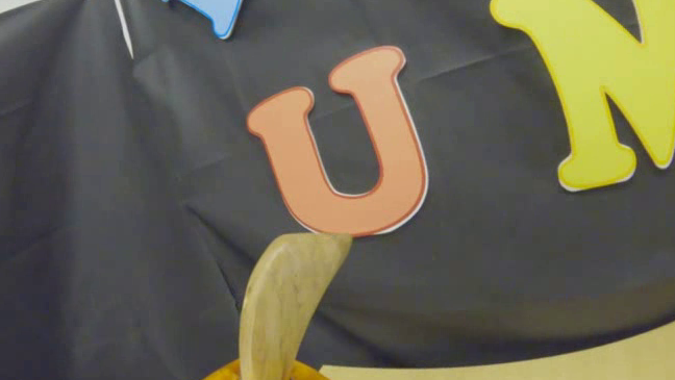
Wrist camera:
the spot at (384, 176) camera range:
20.5 inches.
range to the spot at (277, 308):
3.7 inches.
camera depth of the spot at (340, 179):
22.2 inches.
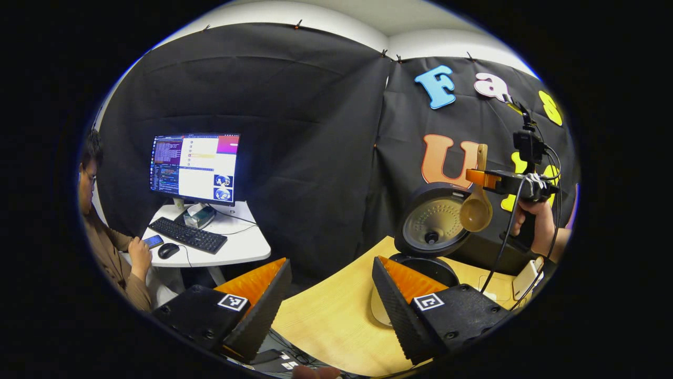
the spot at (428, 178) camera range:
27.9 inches.
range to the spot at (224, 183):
18.6 inches.
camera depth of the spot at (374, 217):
37.1 inches.
